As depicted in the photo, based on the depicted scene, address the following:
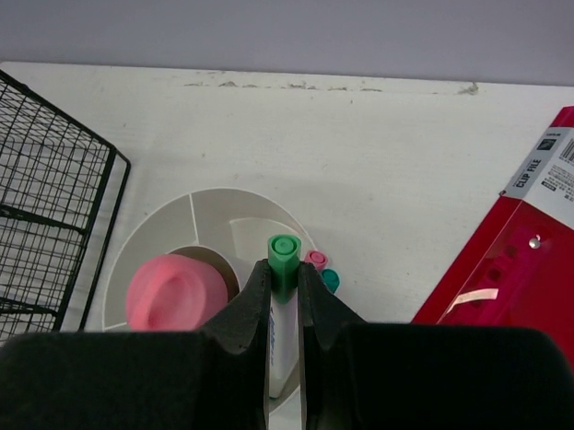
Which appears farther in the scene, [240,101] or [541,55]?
[240,101]

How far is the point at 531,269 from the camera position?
0.261 meters

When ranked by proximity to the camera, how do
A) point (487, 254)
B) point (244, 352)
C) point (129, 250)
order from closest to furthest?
1. point (244, 352)
2. point (129, 250)
3. point (487, 254)

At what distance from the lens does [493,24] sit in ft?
0.845

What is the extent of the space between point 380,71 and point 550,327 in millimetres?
246

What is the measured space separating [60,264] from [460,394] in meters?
0.406

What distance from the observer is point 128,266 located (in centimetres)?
24.6

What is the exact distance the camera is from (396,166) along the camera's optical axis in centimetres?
31.3

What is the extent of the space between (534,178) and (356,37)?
0.590ft

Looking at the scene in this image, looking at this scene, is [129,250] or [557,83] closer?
[129,250]

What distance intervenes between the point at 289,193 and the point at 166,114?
16.6 cm

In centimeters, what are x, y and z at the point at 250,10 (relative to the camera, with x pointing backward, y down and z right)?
(-29.6, -16.8, -3.0)

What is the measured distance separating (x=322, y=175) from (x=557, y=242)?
7.37 inches

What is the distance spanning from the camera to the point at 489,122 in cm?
30.4

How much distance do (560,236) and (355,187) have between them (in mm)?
156

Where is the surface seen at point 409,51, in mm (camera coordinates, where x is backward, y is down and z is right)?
(-299, -136, 102)

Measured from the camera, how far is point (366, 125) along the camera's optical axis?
1.078 ft

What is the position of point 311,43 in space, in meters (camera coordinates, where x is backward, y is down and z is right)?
(-0.317, -0.150, 0.022)

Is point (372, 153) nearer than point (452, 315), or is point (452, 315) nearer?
point (452, 315)

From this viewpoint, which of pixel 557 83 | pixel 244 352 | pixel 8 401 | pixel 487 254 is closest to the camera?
pixel 8 401

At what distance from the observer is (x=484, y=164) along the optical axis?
11.67 inches

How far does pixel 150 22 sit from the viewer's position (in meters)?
0.334

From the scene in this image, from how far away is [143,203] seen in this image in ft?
1.180
